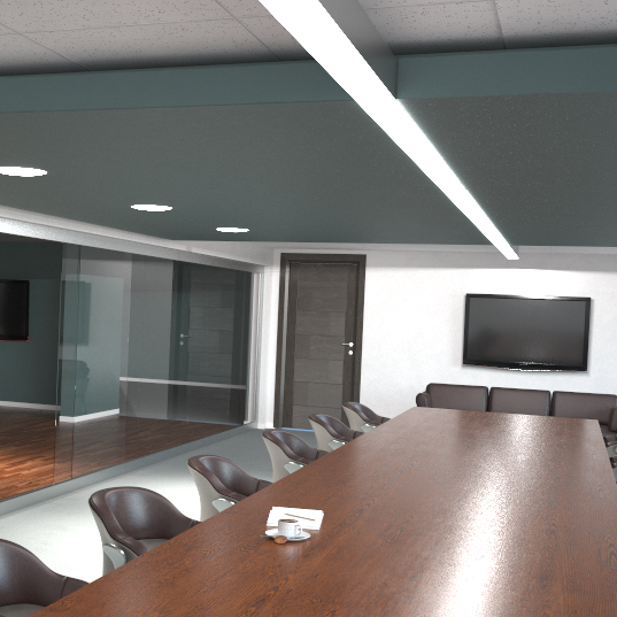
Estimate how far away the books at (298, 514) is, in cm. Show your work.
Opposite edges: (267, 517), (322, 518)
Actual span ≈ 19.4 cm
Span in the image = √((322 - 267)² + (518 - 517)²) = 55 px
Focal length ≈ 1020 px
Depth = focal length · actual span / span in the image = 1020 · 19.4 / 55 = 359.8 cm
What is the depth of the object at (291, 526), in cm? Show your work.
Opposite edges: (265, 534), (309, 531)
Actual span ≈ 14.5 cm
Span in the image = √((309 - 265)² + (534 - 531)²) = 44 px
Depth = focal length · actual span / span in the image = 1020 · 14.5 / 44 = 336.1 cm
